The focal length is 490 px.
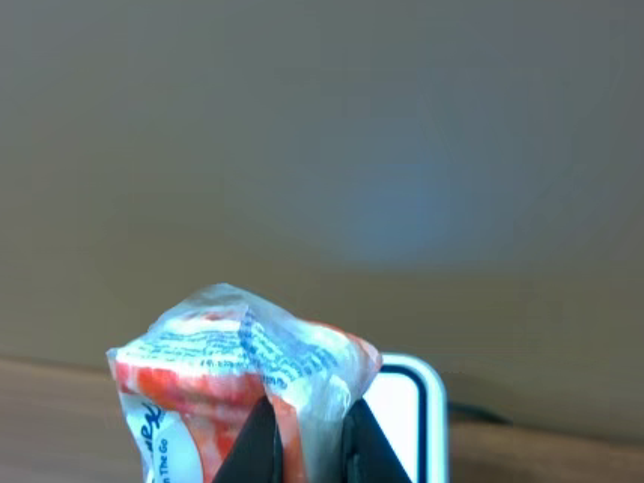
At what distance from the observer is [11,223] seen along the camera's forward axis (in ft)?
1.225

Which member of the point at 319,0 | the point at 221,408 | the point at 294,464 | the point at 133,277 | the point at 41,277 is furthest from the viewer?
the point at 41,277

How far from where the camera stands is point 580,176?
0.772 feet

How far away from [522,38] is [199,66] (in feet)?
0.533

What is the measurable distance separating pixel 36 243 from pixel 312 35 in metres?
0.277

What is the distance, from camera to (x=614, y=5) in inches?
7.76

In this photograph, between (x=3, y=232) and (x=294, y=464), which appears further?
(x=3, y=232)

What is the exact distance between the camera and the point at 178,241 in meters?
0.331

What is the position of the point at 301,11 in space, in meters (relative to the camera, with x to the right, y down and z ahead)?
(-0.010, -0.111, 0.234)

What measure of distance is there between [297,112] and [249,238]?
0.091m

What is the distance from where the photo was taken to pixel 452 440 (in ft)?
1.051

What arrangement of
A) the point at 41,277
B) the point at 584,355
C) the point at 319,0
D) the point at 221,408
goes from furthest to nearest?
1. the point at 41,277
2. the point at 584,355
3. the point at 319,0
4. the point at 221,408

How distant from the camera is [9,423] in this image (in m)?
0.390

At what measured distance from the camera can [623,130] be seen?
0.720 ft

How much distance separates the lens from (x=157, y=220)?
1.074ft

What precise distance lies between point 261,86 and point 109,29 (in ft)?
0.305

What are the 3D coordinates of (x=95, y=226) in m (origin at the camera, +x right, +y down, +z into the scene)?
(-0.163, -0.011, 0.347)

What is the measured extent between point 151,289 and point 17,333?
0.181 meters

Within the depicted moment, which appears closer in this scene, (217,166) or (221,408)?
(221,408)

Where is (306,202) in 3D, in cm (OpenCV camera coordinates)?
(-0.9, -2.3, 28.7)

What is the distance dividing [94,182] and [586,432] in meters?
0.361

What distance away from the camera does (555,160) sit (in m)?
0.234

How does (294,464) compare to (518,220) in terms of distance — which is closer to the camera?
(294,464)
